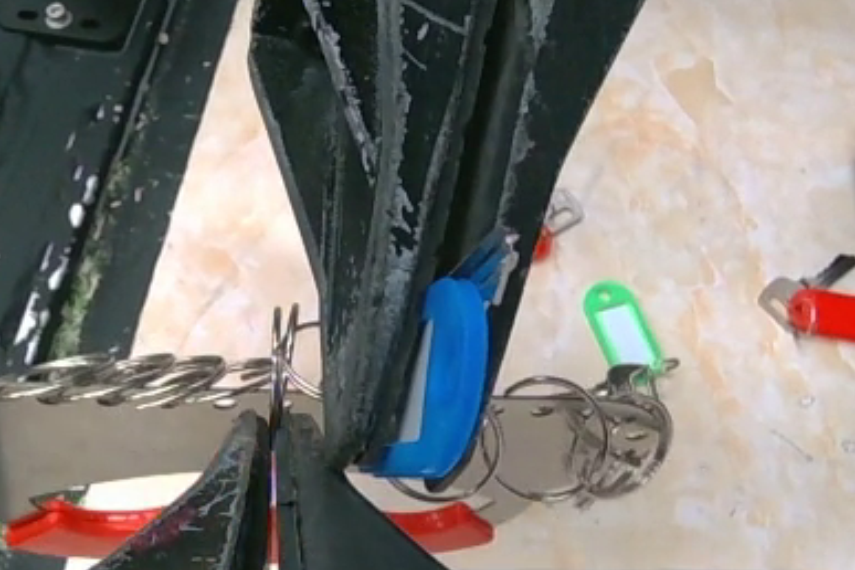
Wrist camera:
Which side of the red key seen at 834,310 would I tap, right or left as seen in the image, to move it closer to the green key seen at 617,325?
right
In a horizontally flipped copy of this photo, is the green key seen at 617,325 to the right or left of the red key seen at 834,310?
right
